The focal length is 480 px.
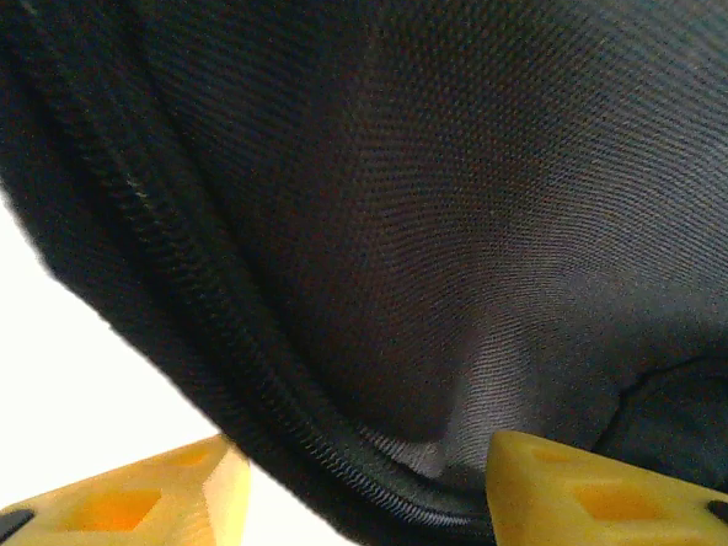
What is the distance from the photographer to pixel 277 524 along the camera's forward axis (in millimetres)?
217

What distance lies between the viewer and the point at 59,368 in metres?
0.16

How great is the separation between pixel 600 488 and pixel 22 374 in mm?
169

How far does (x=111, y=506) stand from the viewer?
0.233ft

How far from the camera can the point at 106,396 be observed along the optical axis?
16.8cm

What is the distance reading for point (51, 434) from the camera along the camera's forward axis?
0.17 metres

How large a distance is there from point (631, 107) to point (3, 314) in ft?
0.58

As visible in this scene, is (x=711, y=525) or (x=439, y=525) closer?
(x=711, y=525)

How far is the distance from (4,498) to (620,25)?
226 millimetres

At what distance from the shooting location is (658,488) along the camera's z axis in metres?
0.07

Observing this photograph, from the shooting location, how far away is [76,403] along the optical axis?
0.542ft

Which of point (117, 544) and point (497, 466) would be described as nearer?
point (117, 544)

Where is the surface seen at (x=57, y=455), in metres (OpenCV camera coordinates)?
(-0.109, 0.065, 0.170)

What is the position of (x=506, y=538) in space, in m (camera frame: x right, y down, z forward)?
(0.024, 0.045, 0.082)

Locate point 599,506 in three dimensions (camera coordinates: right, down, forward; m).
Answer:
(0.036, 0.035, 0.073)

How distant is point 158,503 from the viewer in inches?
2.65

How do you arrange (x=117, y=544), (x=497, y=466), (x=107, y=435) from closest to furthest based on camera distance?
(x=117, y=544) < (x=497, y=466) < (x=107, y=435)

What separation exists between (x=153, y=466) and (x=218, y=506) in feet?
0.04

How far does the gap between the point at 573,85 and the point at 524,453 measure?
6.2cm

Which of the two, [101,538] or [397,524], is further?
[397,524]

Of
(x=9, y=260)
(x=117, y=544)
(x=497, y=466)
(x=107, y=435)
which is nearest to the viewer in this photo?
(x=117, y=544)

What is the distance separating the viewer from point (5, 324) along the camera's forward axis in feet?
0.48

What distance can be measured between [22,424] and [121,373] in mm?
36
